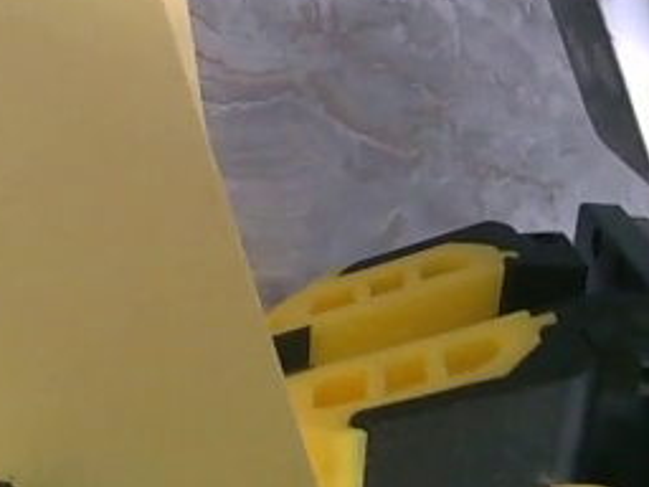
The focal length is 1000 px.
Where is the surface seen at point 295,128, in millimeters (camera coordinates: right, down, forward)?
(-7, -27, 229)

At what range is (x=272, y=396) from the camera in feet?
0.321

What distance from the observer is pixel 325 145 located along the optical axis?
0.783ft

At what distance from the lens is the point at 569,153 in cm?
35.5

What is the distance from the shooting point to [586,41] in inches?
6.67

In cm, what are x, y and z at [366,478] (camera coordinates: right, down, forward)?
(0.6, 3.7, 16.1)

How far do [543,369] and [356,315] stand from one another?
0.050 meters

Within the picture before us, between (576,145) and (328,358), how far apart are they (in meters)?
0.191

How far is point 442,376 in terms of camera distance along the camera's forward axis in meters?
0.167

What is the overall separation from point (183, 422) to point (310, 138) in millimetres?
142

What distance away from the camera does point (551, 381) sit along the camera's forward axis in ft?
0.512

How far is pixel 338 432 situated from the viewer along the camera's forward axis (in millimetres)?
159

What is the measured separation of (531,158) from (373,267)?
0.421 ft

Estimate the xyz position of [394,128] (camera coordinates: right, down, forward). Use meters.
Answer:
(0.018, -0.031, 0.263)

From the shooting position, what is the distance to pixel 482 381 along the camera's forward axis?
161mm

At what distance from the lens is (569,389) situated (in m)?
0.156
